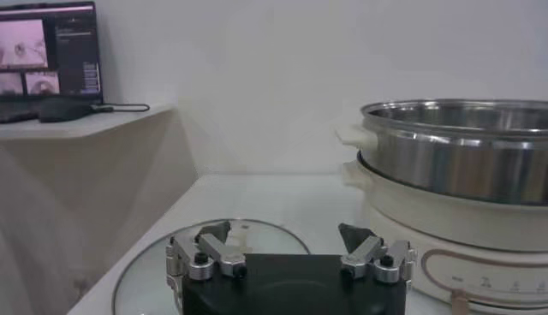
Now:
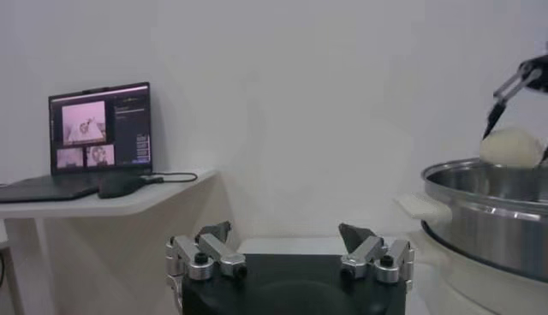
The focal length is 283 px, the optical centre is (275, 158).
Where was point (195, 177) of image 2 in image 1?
[147, 108]
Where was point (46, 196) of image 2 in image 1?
out of view
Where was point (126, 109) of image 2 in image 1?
[69, 31]
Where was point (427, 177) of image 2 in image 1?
[367, 112]
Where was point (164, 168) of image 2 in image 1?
[116, 100]
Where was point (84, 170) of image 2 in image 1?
[24, 99]
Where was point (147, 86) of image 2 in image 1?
[93, 7]
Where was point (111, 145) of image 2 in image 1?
[55, 72]
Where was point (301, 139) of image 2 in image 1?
[260, 76]
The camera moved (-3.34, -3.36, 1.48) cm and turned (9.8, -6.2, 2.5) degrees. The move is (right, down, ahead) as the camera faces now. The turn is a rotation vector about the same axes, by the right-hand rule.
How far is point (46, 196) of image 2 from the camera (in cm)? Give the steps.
Same point in image 1: out of view, so can't triangulate
Estimated depth ≈ 58.0 cm
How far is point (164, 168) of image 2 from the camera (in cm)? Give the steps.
Same point in image 1: (116, 100)
Lens distortion: small
Corrected for the turn = (116, 100) rotated by (-9.8, 6.2, -2.5) degrees = (155, 157)
Shift in y = 157 − 168 = -11 px
Pixels from centre = 157 − 158 = -1 px
Depth = (focal length × move down − pixels from centre × move ahead) ÷ shift = (283 × (-3.36) − (-1) × 1.48) ÷ (-11) = (-950.88 − (-1.48)) ÷ (-11) = -949.4 ÷ (-11) = 86.3 cm
